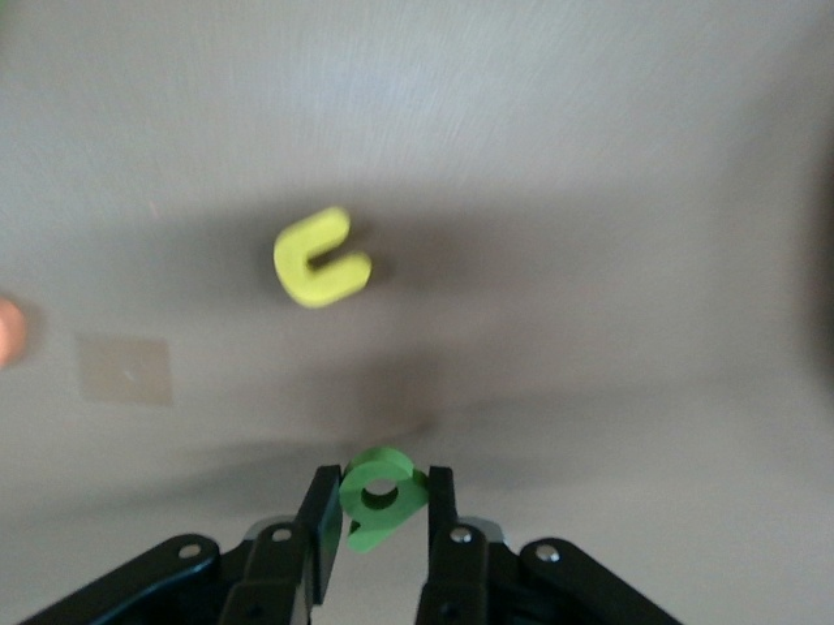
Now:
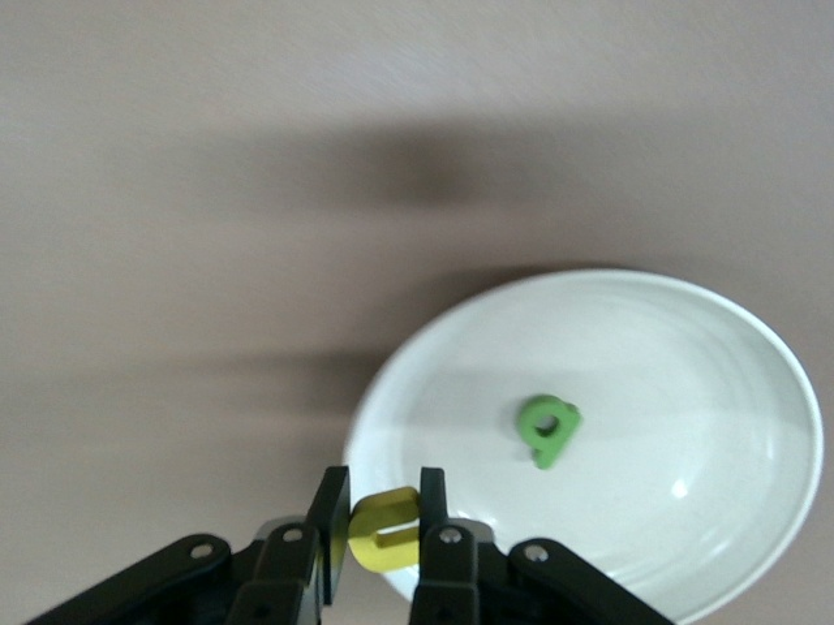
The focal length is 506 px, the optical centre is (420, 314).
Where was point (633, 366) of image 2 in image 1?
out of view
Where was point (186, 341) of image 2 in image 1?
[559, 61]
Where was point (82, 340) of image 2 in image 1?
[381, 80]
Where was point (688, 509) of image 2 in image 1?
out of view
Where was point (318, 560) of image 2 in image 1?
on the gripper
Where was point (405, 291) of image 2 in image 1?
out of view
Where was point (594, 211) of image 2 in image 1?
out of view
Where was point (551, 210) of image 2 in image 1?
out of view
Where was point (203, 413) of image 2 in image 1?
[569, 198]
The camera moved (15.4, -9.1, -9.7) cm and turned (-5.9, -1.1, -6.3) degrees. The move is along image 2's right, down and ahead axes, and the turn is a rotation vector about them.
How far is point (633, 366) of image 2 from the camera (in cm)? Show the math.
Match in image 1: out of view, so can't triangulate
Estimated depth: about 21.6 cm
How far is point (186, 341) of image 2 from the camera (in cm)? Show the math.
Match in image 1: (559, 61)
Lens distortion: small
Without the rotation = (559, 61) rotated by (5.9, 1.1, 6.3) degrees = (610, 9)
Parallax in x = 610 - 186 = 424 px
Pixels from centre = 610 - 420 = 190 px
Depth = (focal length * move right - pixels from centre * move ahead) / parallax = (506 * 15.4 - 190 * (-9.7)) / 424 = (7792.4 - (-1843)) / 424 = 9635.4 / 424 = 22.7 cm
